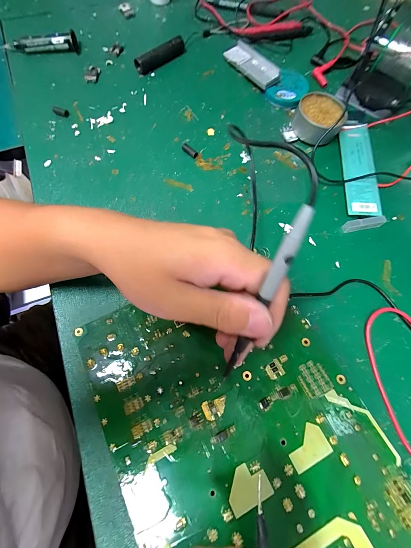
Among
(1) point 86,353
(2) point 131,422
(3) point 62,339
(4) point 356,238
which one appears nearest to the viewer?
(2) point 131,422

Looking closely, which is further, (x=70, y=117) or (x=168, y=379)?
(x=70, y=117)

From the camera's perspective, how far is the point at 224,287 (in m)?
0.15

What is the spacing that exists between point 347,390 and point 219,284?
156 mm

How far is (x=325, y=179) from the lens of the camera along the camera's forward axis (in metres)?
0.33

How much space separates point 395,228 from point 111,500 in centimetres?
41.5

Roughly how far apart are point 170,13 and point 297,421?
0.62m

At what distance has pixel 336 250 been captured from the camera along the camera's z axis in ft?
0.98

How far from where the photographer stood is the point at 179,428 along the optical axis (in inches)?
7.95

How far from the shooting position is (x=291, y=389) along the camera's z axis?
8.36 inches

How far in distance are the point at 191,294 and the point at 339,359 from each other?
0.20m

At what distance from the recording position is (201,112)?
0.36 m

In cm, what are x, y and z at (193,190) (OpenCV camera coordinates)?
(-1.5, -10.7, 32.0)

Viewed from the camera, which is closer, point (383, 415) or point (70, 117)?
point (383, 415)

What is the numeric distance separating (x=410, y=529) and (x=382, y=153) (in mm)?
392

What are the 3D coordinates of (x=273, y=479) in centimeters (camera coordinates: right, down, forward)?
(5.1, 15.4, 18.9)

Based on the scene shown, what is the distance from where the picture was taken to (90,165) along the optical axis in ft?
1.06

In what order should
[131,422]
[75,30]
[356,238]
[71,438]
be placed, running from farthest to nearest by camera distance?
[75,30] > [71,438] > [356,238] > [131,422]

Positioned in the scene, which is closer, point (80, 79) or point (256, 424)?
point (256, 424)

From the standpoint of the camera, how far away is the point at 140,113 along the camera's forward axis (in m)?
0.36

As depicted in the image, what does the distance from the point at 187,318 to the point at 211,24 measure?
518 millimetres

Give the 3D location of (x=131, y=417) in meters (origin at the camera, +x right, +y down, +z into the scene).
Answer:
(-0.060, 0.116, 0.204)

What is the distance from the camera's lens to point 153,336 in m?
0.23
